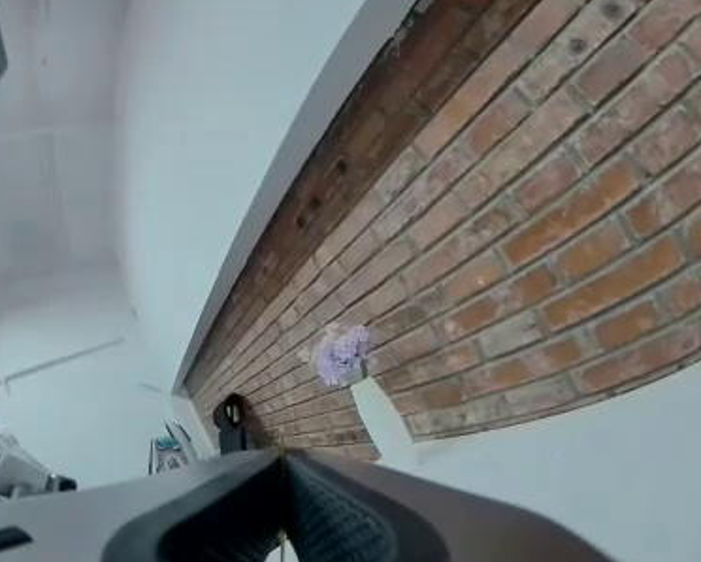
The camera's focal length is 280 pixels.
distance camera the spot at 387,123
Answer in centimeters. About 54.7 centimeters.
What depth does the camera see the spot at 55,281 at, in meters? About 2.001 meters.
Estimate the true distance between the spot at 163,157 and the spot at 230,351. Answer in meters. About 0.956 meters.
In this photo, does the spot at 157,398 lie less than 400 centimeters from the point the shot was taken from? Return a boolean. True
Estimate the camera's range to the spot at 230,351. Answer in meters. About 1.296 meters.
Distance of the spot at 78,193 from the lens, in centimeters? About 169.8 centimeters.
